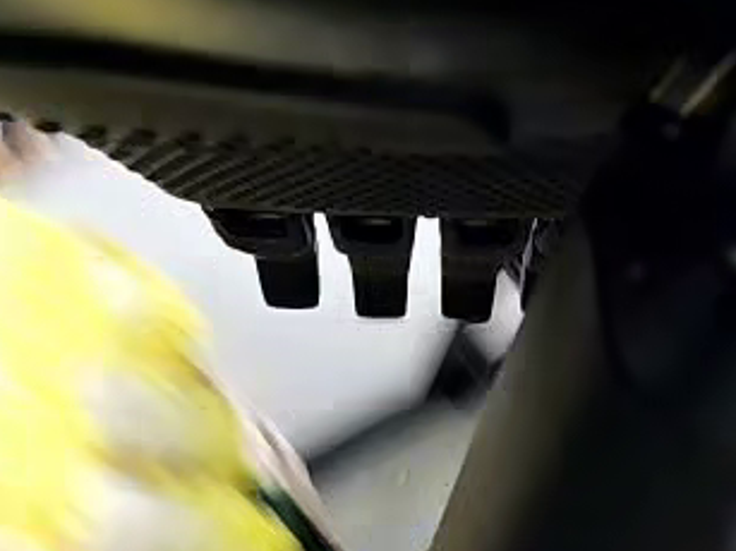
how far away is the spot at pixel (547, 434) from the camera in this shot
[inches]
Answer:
2.1
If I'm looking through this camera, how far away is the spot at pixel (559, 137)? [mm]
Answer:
58
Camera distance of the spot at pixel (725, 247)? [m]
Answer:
0.046
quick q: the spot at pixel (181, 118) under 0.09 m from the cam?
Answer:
Yep
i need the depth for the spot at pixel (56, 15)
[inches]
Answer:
2.2
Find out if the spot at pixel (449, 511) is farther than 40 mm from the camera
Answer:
Yep
